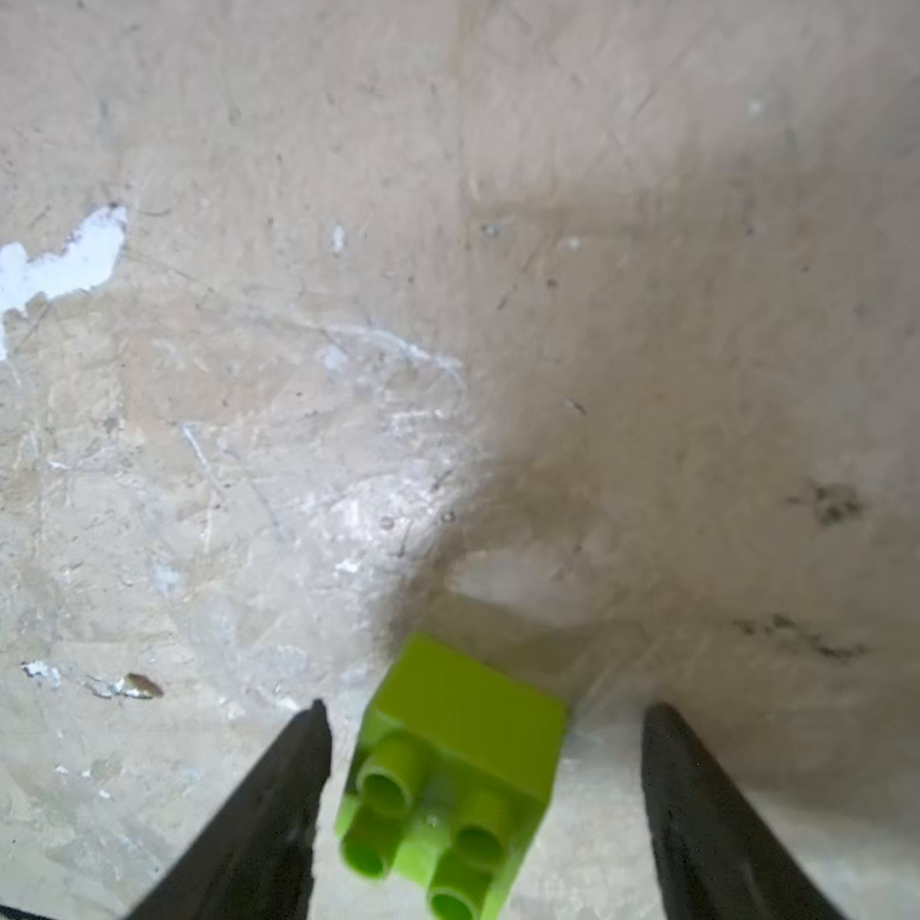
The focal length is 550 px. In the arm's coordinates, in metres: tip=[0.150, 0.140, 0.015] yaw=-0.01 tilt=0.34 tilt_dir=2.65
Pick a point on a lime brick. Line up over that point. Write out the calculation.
Lime brick: at (452, 779)
Where the gripper would land: (482, 740)
Offset right in the picture ≈ -0.002 m
Offset up in the picture ≈ 0.001 m
Picture right, in the arm's axes = (cos(yaw), sin(yaw)) = (cos(-0.01), sin(-0.01)) = (1.000, -0.010)
Picture up, in the arm's axes = (-sin(yaw), cos(yaw)) = (0.010, 1.000)
Move = offset right × picture right + offset up × picture up = -0.002 × (1.000, -0.010) + 0.001 × (0.010, 1.000) = (-0.002, 0.001) m
Target = tip + move = (0.150, 0.140) + (-0.002, 0.001) = (0.148, 0.141) m
Length of the move = √((-0.002)² + 0.001²) = 0.002 m
Lined up before the move (within 0.02 m)? 0.002 < 0.02, so yes
